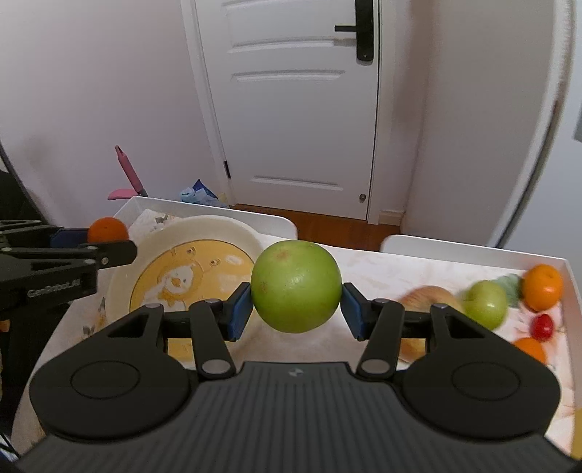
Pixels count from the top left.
Question: What is the distance between the camera and the plate seen at <204, 227> in cm? Round it. Answer in a sentence.
Answer: As far as I can tell, the plate seen at <204, 227> is 33 centimetres from the camera.

Question: Which is further into the scene, the smaller green apple seen at <486, 304> or the big green apple seen at <297, 286>? Answer in a sentence.
Answer: Out of the smaller green apple seen at <486, 304> and the big green apple seen at <297, 286>, the one further from the camera is the smaller green apple.

Question: What distance is the spot at <401, 79> from the camera at in cm? Round it. Answer in a sentence.
Answer: The spot at <401, 79> sits 87 centimetres from the camera.

Question: Depth of the spot at <359, 263> from the viewer in cm? Round it. Answer in a sentence.
Answer: From the viewpoint of this photo, the spot at <359, 263> is 30 centimetres away.

Question: how far away is the spot at <148, 105> from the camera in this shot
Answer in cm. Round it. Answer in a sentence.
Answer: The estimated depth of the spot at <148, 105> from the camera is 86 centimetres.

